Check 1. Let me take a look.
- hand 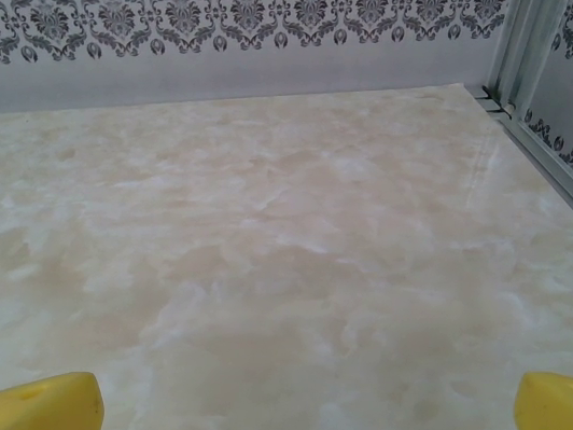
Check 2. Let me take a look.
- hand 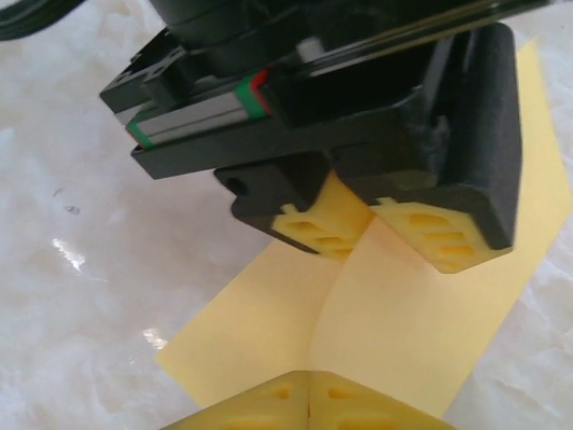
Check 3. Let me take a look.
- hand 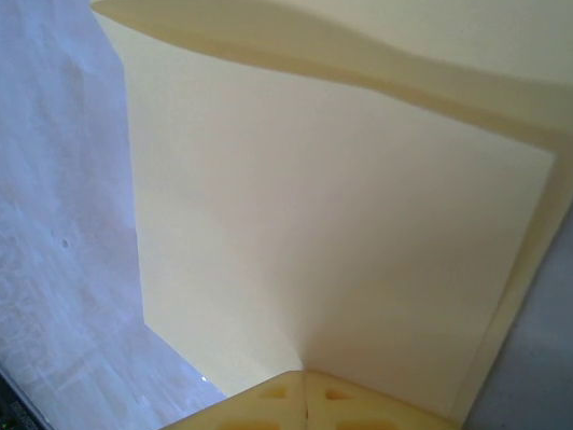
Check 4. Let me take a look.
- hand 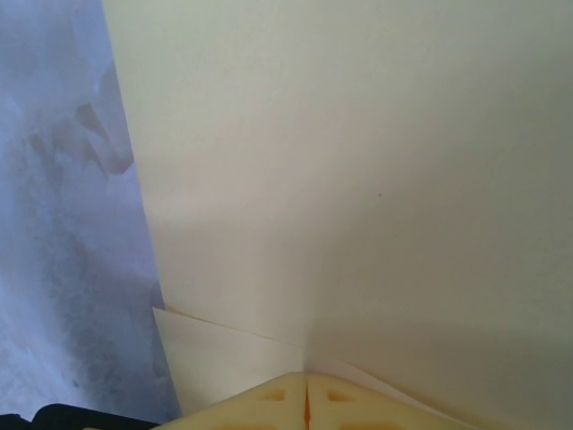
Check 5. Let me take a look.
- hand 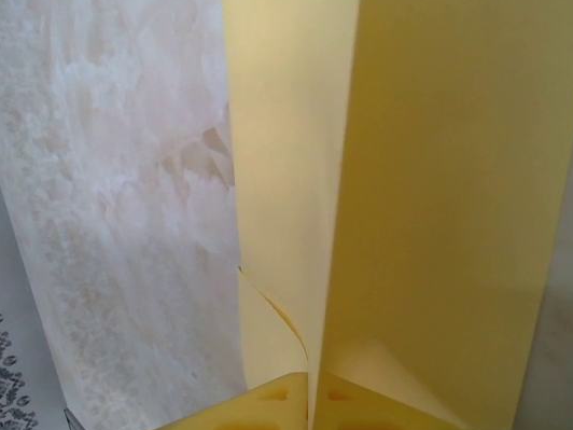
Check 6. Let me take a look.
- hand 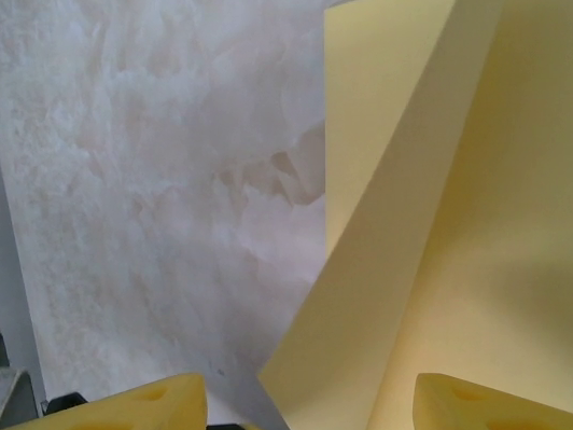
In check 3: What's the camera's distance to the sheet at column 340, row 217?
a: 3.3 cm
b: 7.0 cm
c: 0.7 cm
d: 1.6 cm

b

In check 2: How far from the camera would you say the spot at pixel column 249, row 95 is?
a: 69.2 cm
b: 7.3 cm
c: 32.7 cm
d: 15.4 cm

b

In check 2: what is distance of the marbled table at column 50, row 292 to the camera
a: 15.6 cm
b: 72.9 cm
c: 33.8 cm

a

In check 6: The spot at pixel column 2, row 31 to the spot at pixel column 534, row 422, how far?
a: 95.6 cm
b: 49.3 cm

b

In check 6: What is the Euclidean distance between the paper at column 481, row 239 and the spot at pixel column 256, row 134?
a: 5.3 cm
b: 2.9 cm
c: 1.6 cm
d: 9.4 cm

d

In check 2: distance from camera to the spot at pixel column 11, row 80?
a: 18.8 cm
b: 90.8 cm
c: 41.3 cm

a

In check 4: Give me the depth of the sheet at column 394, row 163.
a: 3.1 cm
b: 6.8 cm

b

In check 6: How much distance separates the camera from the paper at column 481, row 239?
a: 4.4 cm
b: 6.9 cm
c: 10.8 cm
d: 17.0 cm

c

